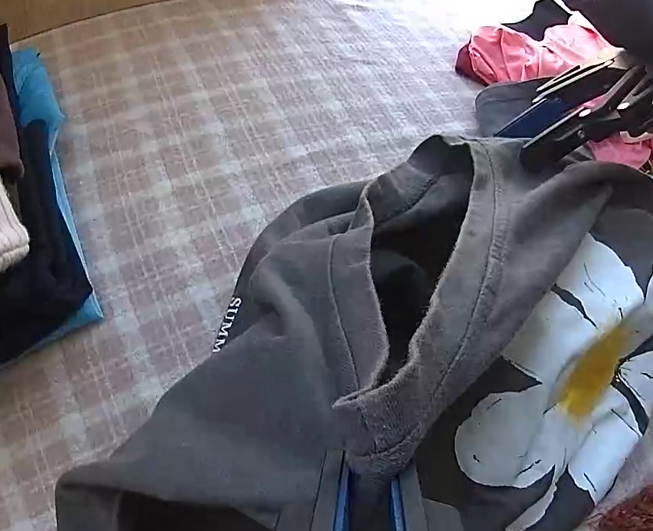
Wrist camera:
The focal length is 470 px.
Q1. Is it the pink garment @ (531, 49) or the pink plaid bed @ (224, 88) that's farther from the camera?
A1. pink garment

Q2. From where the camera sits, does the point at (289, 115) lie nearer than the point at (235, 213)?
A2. nope

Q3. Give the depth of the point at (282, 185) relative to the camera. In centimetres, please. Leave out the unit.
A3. 28.2

